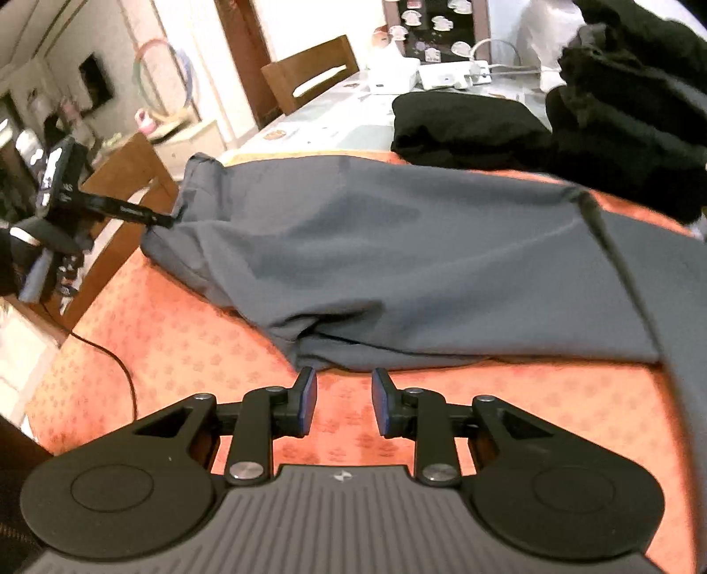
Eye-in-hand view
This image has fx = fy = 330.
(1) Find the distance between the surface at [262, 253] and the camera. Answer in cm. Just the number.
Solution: 28.8
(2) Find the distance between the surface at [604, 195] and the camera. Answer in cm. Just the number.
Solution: 31.3
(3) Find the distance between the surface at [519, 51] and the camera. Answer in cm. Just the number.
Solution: 66.9
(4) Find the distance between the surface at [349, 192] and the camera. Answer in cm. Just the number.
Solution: 33.5
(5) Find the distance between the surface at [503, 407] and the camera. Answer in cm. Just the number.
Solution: 8.3
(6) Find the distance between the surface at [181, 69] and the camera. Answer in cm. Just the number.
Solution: 210.6
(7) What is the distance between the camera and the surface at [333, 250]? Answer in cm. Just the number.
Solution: 28.8
